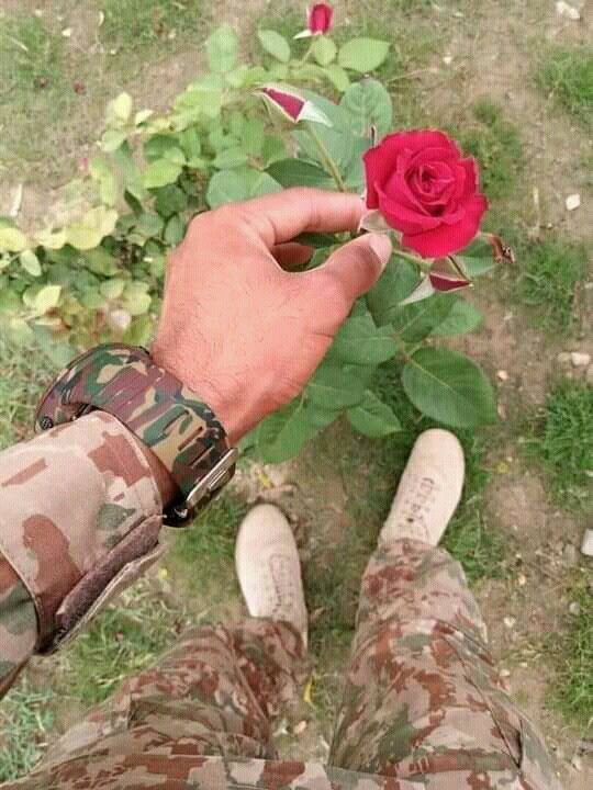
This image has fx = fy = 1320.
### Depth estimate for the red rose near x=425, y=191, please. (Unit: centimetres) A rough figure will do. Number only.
60

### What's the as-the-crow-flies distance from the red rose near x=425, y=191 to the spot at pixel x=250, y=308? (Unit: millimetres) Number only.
108

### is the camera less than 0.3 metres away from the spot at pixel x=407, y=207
no

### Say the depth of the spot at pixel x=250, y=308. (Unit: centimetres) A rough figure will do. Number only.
65

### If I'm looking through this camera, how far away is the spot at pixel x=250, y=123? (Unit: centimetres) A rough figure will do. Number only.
88

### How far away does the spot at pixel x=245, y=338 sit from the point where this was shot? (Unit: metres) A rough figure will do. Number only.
0.65

